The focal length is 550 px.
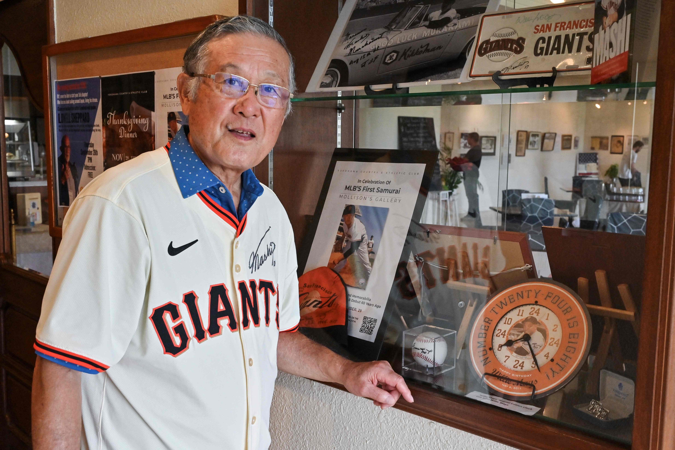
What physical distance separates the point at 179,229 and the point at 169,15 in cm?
98

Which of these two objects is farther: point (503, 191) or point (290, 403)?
point (290, 403)

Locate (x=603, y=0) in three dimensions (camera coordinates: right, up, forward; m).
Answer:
(0.43, 0.36, 0.89)

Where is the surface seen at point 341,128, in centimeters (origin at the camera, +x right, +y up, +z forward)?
(1, 25, 144)

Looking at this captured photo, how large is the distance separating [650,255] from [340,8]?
0.99 meters

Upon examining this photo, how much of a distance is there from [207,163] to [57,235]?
124cm

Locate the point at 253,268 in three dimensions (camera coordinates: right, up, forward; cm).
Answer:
(-17, -9, 111)

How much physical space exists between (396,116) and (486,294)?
476 millimetres

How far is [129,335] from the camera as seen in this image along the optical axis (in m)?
0.93

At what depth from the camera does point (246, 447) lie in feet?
3.55

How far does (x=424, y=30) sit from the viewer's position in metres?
1.19

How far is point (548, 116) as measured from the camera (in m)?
1.08

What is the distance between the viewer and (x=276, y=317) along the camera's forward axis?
1194mm

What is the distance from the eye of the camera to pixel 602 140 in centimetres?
100

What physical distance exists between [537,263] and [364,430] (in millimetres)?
548

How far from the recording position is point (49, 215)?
204cm

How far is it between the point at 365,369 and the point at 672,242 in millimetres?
605

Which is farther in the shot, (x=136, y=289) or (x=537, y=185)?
(x=537, y=185)

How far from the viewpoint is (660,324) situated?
28.6 inches

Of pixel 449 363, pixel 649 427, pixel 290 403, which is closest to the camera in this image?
pixel 649 427

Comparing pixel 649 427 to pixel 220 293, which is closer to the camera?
pixel 649 427

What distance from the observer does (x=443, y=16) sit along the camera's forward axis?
1.19 meters

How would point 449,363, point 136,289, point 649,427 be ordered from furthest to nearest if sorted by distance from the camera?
point 449,363, point 136,289, point 649,427
